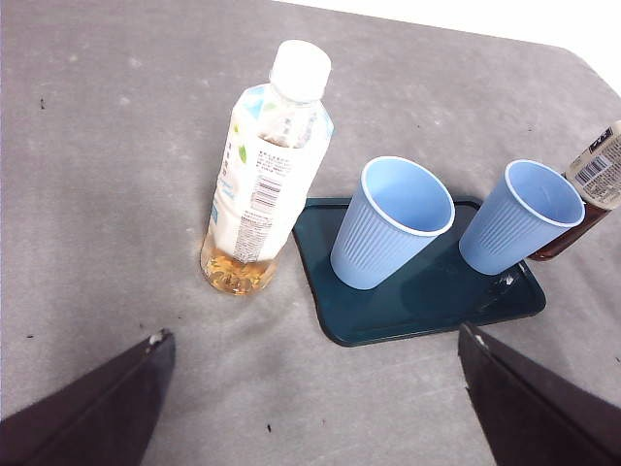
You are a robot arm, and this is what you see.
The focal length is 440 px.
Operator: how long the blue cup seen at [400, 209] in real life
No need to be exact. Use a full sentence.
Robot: Measured along its longest side, the blue cup seen at [400, 209] is about 118 millimetres.
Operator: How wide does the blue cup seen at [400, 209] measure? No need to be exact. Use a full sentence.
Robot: The physical width of the blue cup seen at [400, 209] comes out to 71 millimetres.
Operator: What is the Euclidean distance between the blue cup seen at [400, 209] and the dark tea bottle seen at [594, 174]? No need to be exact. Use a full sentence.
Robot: distance from the blue cup seen at [400, 209] to the dark tea bottle seen at [594, 174] is roughly 202 millimetres
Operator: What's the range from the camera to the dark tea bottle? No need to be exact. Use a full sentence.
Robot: The distance between the camera and the dark tea bottle comes out to 437 millimetres.
